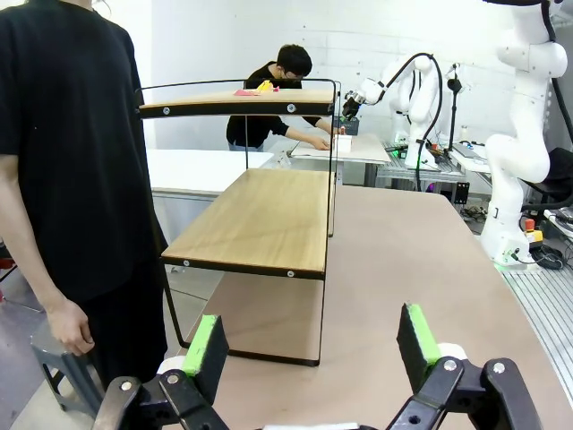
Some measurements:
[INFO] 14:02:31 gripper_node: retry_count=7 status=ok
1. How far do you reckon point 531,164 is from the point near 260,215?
about 76.2 cm
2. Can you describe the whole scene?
A shelf unit with wooden boards and a thin black metal frame stands at a table, with a person in black clothes standing to its left. Behind it, another person in black leans over a work surface, and white robot arms are mounted on the right. Two dark gripper parts with green pads show at the bottom of the view.
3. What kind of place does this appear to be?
A robotics lab or workshop
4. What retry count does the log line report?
7
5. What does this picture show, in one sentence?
It shows a wooden-board shelf with a black frame in a workspace with two people in black and white robot arms.
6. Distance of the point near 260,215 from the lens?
about 48.5 cm
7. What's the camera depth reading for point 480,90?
about 297.4 cm
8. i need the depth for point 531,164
about 71.3 cm
